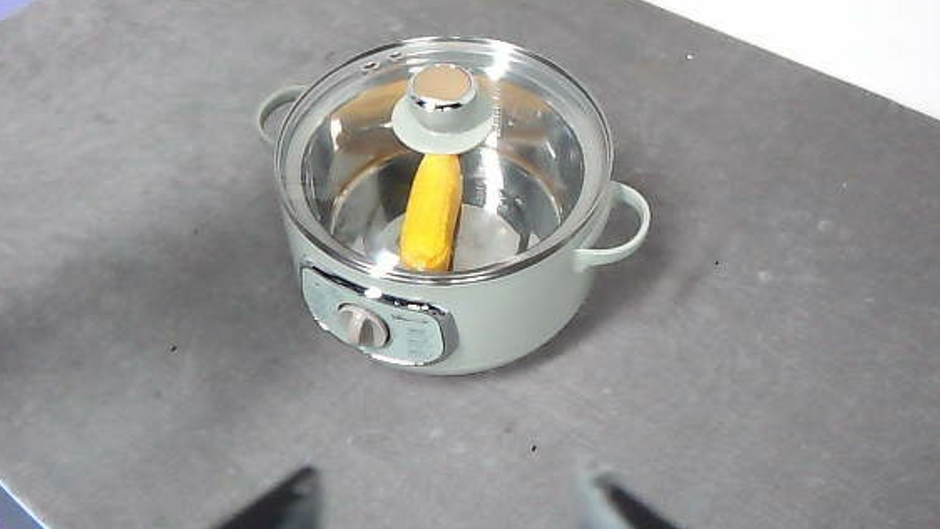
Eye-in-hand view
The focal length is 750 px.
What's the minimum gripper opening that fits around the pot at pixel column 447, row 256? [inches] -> Approx. 9.3 inches.
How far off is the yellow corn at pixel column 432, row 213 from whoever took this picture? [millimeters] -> Approx. 563 millimeters.
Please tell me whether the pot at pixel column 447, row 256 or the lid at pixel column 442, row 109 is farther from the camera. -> The pot.
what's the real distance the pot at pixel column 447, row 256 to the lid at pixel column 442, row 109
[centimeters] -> Approx. 12.3 centimeters.
